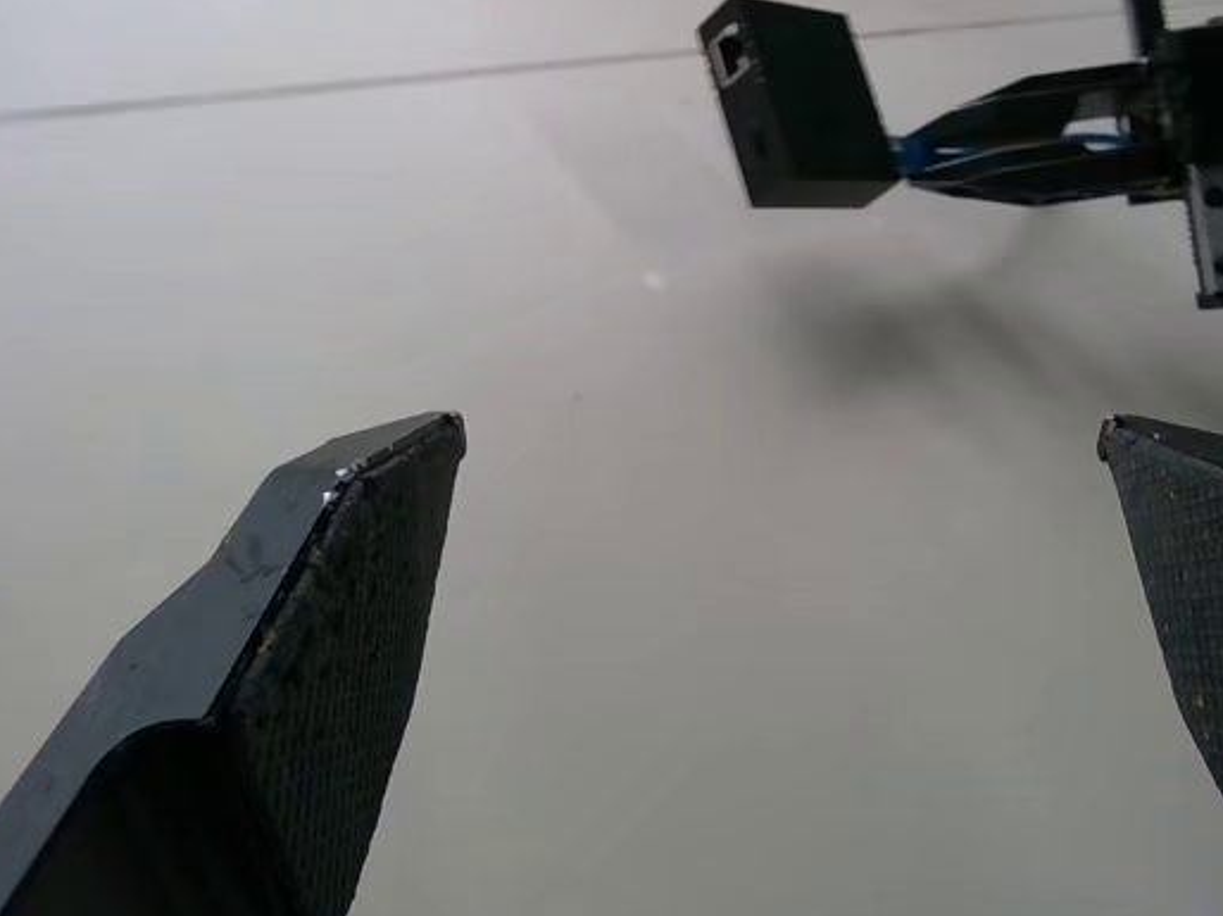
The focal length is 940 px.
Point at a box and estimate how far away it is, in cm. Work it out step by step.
Pixel: (798, 103)
Endpoints: (765, 0), (832, 208)
Size in the image = √((832 − 765)² + (208 − 0)²) = 219 px
Real size ≈ 5.7 cm
Distance from the camera = focal length × real size / size in the image = 940 × 5.7 / 219 = 24.5 cm
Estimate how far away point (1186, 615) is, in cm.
8.5
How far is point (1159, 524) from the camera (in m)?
0.09
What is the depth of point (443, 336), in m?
0.22
